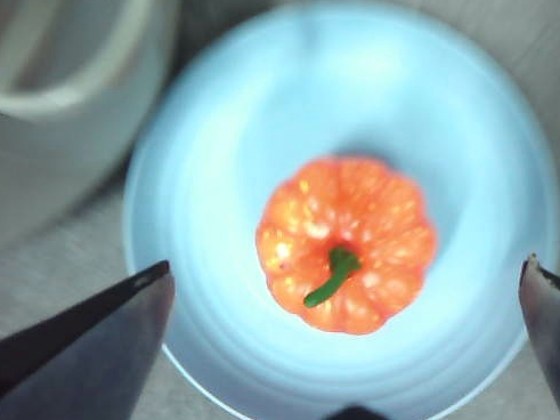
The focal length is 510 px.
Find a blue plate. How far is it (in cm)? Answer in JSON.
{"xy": [235, 107], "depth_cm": 26.5}
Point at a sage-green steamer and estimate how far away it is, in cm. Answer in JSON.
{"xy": [43, 39], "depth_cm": 15.8}
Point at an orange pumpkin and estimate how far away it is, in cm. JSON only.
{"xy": [347, 243], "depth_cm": 20.7}
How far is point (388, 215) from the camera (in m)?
0.21
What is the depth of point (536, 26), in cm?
27.1
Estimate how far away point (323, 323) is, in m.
0.21
